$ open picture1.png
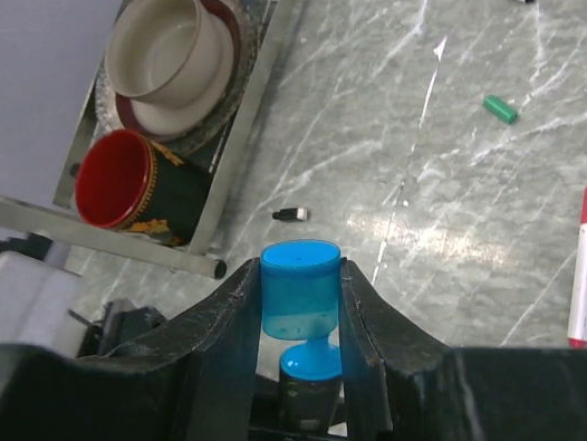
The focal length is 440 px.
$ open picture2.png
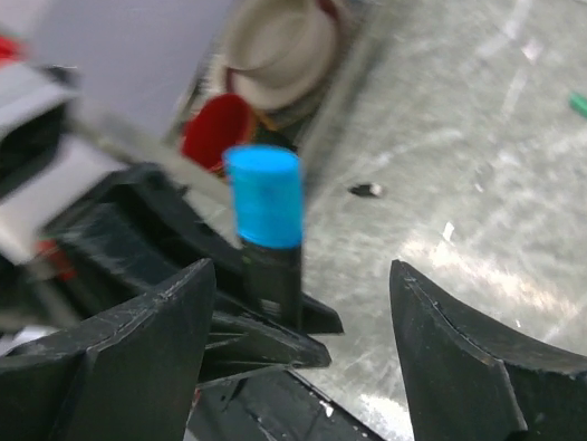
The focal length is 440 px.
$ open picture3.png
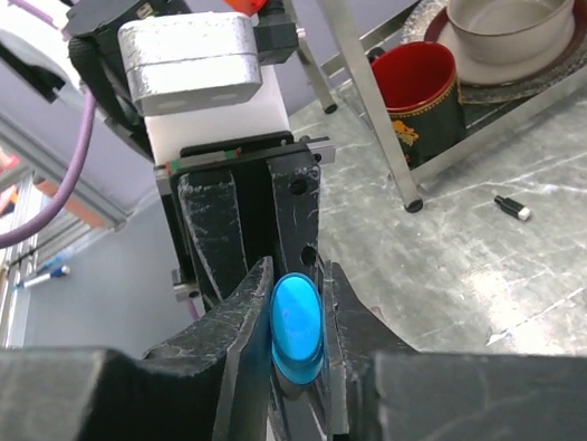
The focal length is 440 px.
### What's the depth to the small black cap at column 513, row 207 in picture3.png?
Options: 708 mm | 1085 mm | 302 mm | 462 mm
462 mm

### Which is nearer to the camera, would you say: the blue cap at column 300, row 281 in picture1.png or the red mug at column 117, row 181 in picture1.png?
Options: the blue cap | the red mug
the blue cap

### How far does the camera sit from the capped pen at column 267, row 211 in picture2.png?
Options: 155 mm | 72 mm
155 mm

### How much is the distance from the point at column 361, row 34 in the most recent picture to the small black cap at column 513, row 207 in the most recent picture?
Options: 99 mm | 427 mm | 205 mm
427 mm

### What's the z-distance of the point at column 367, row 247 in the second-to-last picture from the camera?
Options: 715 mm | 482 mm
482 mm

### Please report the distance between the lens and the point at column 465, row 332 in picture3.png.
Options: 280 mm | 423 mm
423 mm

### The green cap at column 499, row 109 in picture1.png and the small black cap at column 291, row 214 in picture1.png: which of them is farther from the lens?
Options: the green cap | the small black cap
the small black cap

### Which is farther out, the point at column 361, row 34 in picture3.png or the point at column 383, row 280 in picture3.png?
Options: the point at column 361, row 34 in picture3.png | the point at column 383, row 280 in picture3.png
the point at column 361, row 34 in picture3.png

